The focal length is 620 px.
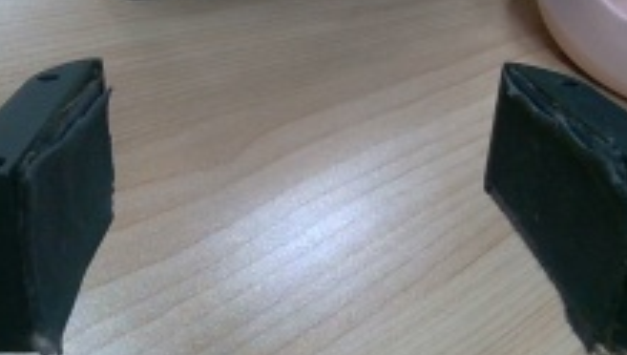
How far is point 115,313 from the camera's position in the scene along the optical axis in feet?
0.55

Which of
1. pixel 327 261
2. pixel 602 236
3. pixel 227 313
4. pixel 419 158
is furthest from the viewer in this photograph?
pixel 419 158

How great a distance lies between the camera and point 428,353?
0.19 m

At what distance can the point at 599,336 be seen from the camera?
88 mm

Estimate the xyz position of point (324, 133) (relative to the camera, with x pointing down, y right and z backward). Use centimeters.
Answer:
(-1.7, 0.4, -23.0)

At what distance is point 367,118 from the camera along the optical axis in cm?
24.2

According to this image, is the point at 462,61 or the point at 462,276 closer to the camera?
the point at 462,276

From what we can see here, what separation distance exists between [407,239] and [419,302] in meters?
0.02

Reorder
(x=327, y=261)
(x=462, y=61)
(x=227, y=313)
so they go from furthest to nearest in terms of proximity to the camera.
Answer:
(x=462, y=61) → (x=327, y=261) → (x=227, y=313)

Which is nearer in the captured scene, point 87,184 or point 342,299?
point 87,184

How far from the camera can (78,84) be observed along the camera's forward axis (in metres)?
0.09

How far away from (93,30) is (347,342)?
13.9 centimetres

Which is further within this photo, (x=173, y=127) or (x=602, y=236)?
(x=173, y=127)

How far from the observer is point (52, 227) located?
3.19 inches

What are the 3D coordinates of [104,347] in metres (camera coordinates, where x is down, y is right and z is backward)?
(0.044, -0.054, -0.160)

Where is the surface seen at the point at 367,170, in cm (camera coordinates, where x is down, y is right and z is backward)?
(-0.3, 1.9, -22.7)

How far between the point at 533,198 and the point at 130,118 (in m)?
0.14

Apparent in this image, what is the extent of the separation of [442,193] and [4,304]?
0.588 ft

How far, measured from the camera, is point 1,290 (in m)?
0.07

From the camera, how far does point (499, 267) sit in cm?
22.3

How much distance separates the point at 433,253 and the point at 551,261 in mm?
119

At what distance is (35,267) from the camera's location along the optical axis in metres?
0.08

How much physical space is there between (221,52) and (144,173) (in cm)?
6.6
